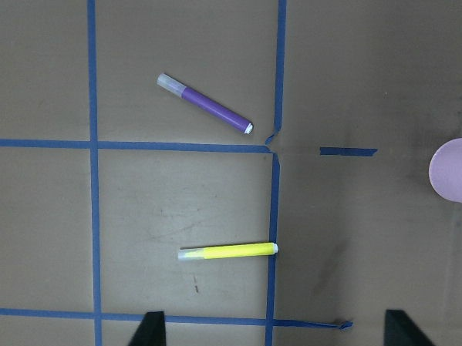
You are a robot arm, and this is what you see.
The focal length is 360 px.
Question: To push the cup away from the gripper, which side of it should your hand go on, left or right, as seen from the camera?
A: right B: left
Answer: B

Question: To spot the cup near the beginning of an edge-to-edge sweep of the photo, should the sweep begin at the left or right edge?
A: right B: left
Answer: A

